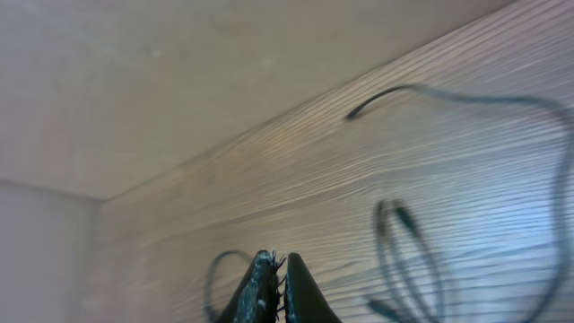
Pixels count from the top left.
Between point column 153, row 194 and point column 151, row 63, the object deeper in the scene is point column 153, row 194.
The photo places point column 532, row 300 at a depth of 24.4 cm.
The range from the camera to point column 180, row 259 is 58.8 cm.
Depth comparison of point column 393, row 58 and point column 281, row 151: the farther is point column 281, row 151.
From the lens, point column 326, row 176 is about 41.7 cm away.
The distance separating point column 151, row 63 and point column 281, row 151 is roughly 23.3 cm.
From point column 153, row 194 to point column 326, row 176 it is 52.0 cm.
